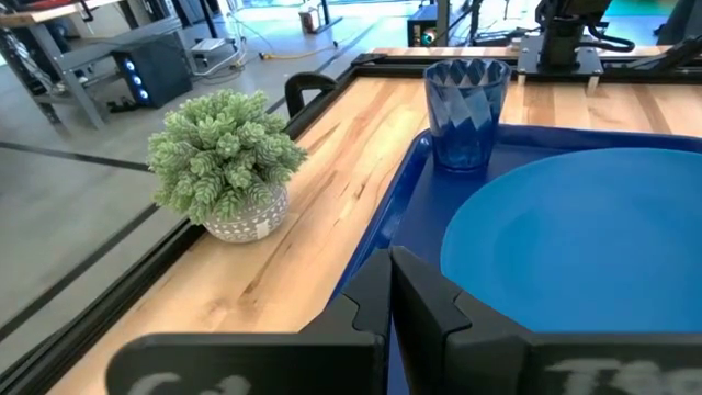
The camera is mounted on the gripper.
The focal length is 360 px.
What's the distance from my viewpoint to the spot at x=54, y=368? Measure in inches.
Around 11.1 inches

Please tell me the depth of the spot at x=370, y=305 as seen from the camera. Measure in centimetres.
Around 6.8 centimetres

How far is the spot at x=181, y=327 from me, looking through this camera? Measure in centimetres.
Around 30.8 centimetres

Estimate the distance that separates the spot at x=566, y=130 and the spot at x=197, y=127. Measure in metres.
Around 0.416 metres

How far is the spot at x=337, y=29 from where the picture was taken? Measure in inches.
Around 161.1 inches

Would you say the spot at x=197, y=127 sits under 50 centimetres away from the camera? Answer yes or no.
Yes

